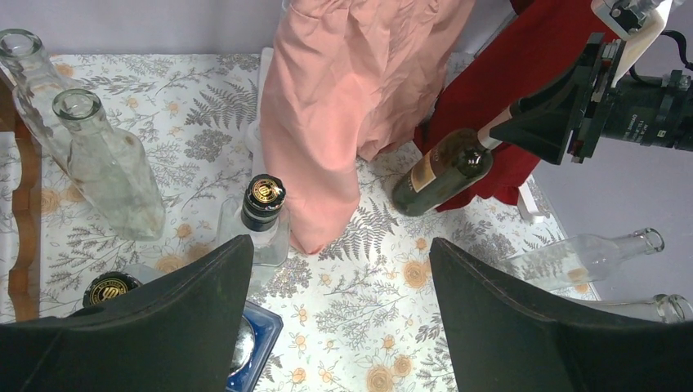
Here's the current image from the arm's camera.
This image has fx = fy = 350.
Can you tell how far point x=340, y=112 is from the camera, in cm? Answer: Approximately 30.7 cm.
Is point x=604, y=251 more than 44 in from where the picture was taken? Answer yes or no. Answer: No
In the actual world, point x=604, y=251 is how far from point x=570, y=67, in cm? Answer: It comes to 25.8 cm.
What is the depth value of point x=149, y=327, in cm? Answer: I'd estimate 7.1 cm.
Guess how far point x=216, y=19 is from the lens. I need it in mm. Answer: Estimated at 565 mm.
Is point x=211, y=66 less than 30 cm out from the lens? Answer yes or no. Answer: No
